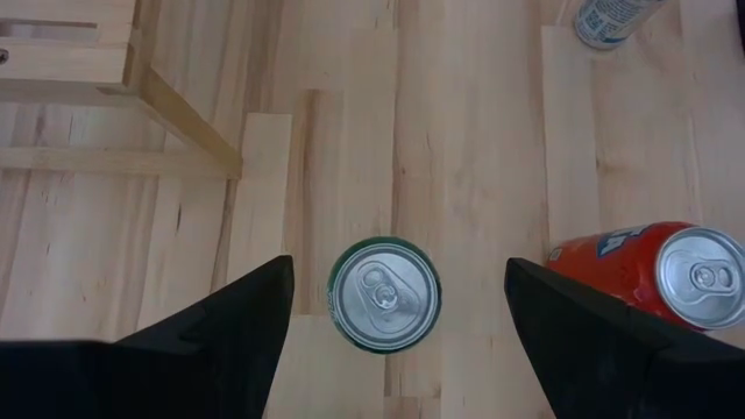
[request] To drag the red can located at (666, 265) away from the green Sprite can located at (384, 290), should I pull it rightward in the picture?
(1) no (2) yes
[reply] 2
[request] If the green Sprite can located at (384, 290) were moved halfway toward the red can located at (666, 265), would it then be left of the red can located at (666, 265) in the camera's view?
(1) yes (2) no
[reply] 1
